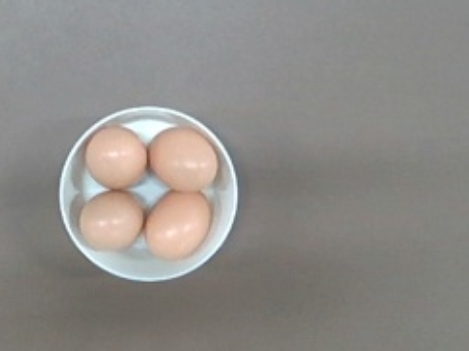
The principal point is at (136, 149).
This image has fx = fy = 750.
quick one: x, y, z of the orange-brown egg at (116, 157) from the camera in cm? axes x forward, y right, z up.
(49.5, -1.3, -0.5)
